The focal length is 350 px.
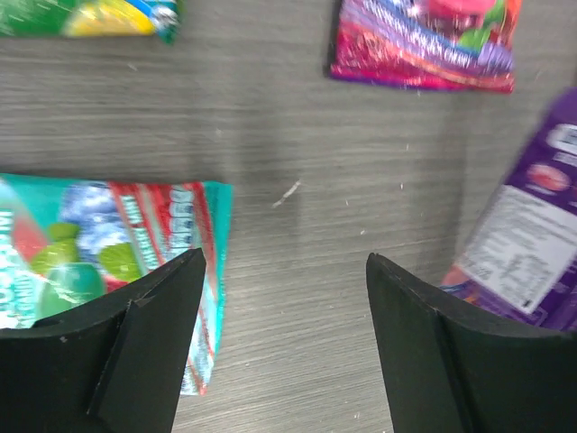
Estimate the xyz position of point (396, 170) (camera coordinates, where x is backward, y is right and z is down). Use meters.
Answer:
(-0.244, 0.074, -0.033)

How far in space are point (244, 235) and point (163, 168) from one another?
6.3cm

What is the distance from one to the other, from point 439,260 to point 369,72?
0.486 feet

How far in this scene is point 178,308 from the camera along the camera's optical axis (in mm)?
117

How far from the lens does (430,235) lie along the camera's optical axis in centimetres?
26.2

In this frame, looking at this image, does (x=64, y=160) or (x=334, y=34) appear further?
(x=334, y=34)

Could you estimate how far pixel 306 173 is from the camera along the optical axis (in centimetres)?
22.6

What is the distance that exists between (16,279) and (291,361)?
17.1cm

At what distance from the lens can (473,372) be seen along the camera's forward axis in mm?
64

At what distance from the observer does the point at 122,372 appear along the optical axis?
7.7 centimetres

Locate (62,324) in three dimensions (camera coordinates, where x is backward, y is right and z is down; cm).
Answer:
(-7.1, -4.6, 2.2)

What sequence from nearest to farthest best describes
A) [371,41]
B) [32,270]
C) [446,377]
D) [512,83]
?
[446,377] → [32,270] → [371,41] → [512,83]

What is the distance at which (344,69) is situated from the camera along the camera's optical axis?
0.208 metres

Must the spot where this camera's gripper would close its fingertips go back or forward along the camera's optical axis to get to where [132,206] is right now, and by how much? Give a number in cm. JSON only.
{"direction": "forward", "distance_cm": 3.3}

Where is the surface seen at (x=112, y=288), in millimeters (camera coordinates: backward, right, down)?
(-182, -92, 36)

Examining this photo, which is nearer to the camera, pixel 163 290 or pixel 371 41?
pixel 163 290

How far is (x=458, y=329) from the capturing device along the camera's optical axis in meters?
0.070

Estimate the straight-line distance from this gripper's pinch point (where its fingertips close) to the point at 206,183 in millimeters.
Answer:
78

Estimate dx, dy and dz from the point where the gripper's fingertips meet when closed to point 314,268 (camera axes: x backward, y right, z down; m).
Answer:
(-0.091, 0.019, 0.017)

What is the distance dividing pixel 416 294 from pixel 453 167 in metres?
0.191

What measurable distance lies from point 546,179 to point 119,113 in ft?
0.791

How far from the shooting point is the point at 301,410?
26.0 centimetres

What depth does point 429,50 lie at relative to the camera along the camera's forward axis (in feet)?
0.688

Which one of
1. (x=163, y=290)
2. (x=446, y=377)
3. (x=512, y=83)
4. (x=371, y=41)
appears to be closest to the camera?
(x=446, y=377)

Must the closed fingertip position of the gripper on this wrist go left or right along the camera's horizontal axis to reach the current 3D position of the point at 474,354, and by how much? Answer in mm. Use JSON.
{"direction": "right", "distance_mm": 36}

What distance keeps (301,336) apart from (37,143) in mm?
196

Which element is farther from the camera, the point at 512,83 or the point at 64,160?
the point at 512,83
